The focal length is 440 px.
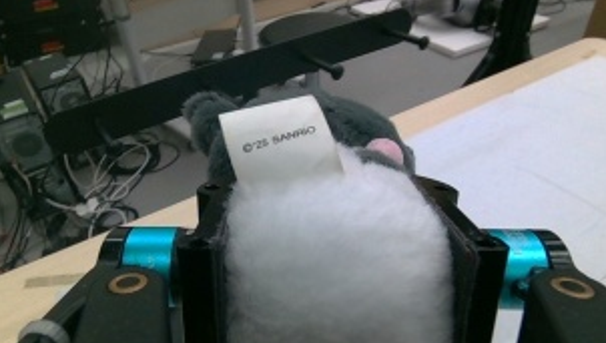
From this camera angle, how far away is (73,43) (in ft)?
7.886

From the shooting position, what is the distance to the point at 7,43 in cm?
222.5

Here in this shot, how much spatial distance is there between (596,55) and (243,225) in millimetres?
823

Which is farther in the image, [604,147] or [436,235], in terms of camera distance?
[604,147]

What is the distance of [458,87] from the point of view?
1958 millimetres

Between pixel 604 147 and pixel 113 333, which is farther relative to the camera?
pixel 604 147

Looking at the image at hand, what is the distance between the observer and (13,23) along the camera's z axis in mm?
2190

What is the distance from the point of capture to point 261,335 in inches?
2.91

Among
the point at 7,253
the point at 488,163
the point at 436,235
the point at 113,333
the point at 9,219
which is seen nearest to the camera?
the point at 113,333

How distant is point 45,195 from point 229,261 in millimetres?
1467

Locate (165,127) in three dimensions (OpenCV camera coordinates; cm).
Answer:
(-56.8, -18.1, 177.4)

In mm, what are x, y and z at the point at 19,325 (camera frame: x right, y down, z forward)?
(-246, 134, 358)

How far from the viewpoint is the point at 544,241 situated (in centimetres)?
8.5

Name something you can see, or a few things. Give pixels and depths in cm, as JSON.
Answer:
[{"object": "plush toy", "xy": [328, 239], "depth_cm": 7.4}]

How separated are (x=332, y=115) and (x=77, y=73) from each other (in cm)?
159.1

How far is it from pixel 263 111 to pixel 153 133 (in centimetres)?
178.0

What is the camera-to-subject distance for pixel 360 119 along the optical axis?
12.0cm

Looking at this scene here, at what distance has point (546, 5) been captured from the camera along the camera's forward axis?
8.725 feet
